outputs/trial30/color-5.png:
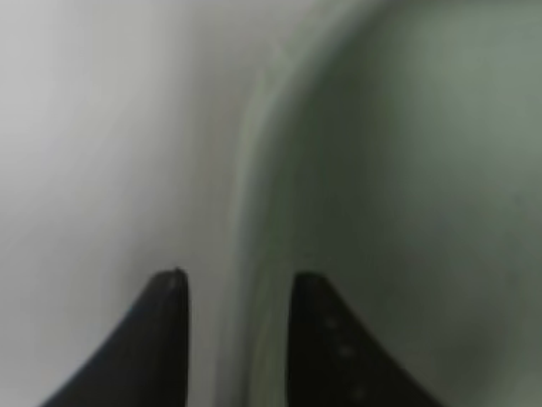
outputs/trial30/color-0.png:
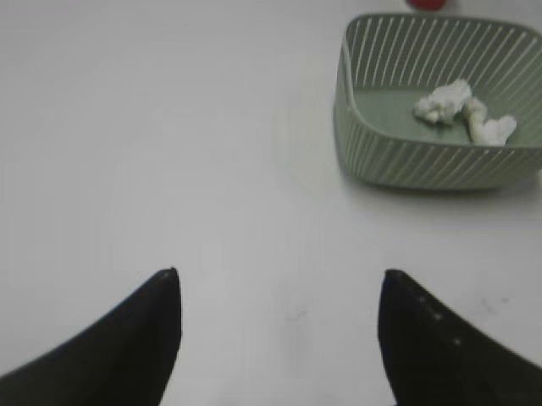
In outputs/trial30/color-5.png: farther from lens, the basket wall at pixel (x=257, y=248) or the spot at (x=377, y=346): basket wall at pixel (x=257, y=248)
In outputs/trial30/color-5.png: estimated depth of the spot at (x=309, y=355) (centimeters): 10.0
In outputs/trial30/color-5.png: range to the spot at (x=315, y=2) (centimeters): 15.6
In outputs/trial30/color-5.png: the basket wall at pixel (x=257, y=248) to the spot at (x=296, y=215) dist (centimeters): 1.2
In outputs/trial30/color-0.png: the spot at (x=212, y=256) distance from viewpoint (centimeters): 36.8
